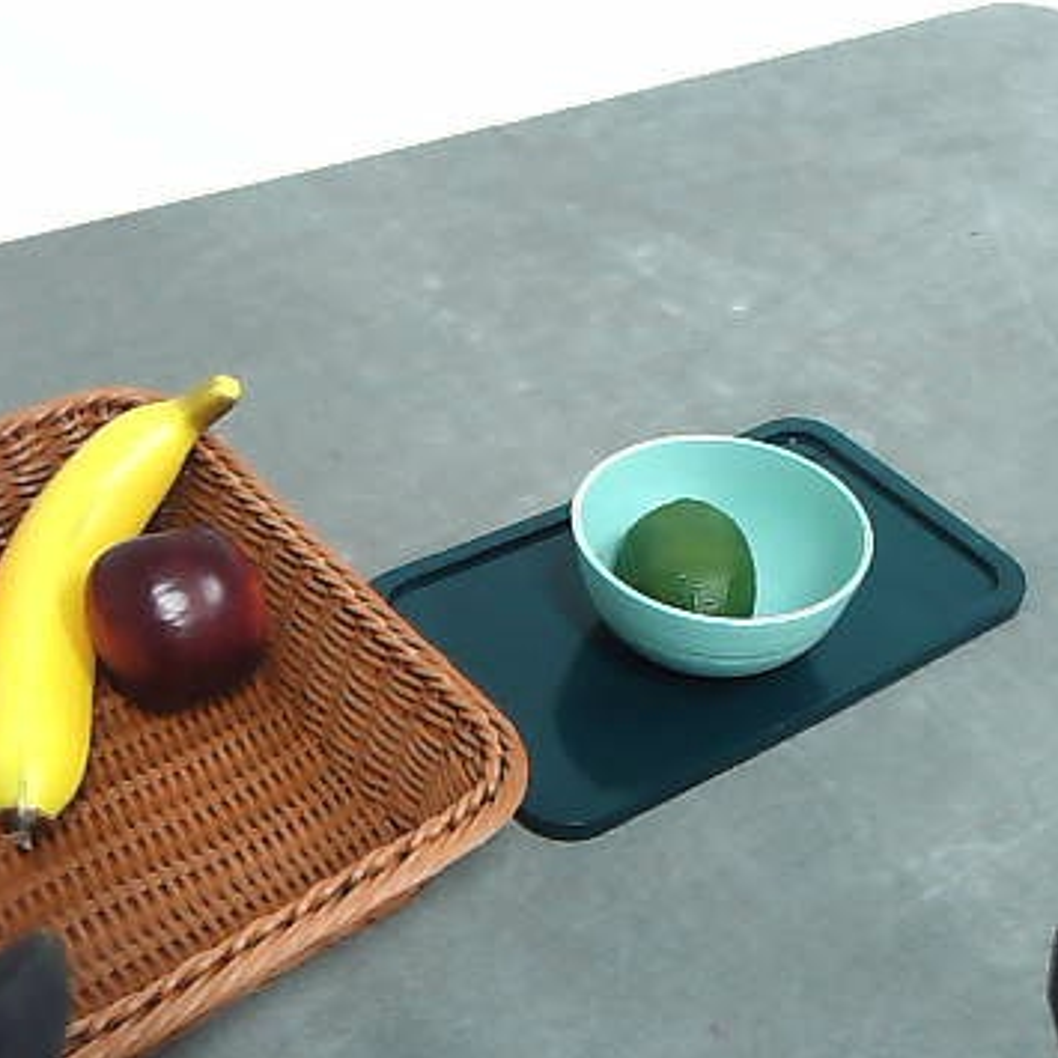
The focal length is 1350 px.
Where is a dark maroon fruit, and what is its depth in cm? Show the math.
Location: (177, 609)
Edge pixels: (92, 637), (264, 599)
Span in pixels = √((264 − 92)² + (637 − 599)²) = 176 px
True span ≈ 6.2 cm
Depth = focal length × true span ÷ span in pixels = 1350 × 6.2 ÷ 176 = 47.6 cm
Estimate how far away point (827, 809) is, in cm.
51.0
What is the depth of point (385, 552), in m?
0.606
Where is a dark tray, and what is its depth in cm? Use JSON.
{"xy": [901, 597], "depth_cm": 59.4}
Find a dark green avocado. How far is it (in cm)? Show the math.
Location: (686, 555)
Edge pixels: (624, 539), (752, 570)
Span in pixels = √((752 − 624)² + (570 − 539)²) = 132 px
True span ≈ 5.4 cm
Depth = focal length × true span ÷ span in pixels = 1350 × 5.4 ÷ 132 = 55.2 cm
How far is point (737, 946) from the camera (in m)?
0.464
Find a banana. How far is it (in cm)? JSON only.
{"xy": [70, 609], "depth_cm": 49.8}
